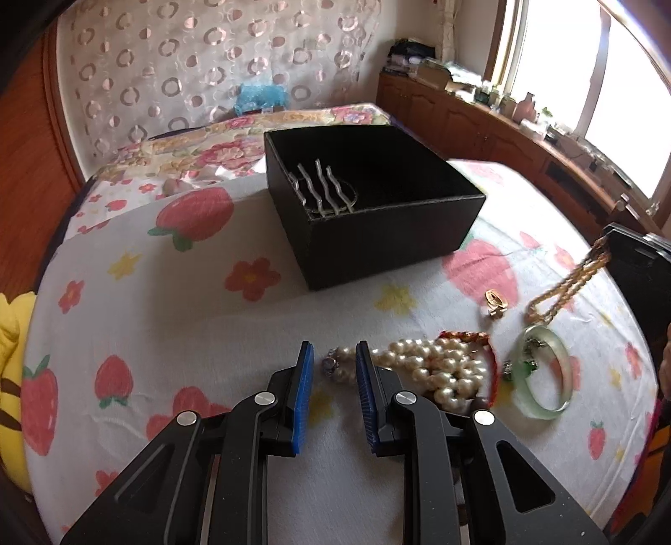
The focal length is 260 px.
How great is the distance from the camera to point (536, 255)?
0.679 feet

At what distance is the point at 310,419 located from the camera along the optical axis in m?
0.113

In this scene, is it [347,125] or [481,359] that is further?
[347,125]

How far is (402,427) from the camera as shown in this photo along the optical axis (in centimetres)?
6.8

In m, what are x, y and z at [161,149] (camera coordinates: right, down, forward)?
(-0.768, -0.599, 0.831)

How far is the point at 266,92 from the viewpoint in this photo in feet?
4.646

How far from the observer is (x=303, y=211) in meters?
0.119

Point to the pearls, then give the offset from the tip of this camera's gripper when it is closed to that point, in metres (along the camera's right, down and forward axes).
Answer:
[435, 364], offset (0.051, 0.005, -0.013)

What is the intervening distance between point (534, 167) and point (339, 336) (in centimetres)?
135.0

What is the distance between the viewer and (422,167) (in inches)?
7.67

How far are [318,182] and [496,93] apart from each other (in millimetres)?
1820

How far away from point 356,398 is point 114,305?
0.571 feet

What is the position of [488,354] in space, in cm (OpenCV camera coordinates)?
(9.8, 4.4, 13.9)

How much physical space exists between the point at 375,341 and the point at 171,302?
0.129 metres

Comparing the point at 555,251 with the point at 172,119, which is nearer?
the point at 555,251

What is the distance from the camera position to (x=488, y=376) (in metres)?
0.131

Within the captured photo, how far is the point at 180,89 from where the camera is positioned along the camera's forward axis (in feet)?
3.709

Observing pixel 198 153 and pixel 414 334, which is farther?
pixel 198 153
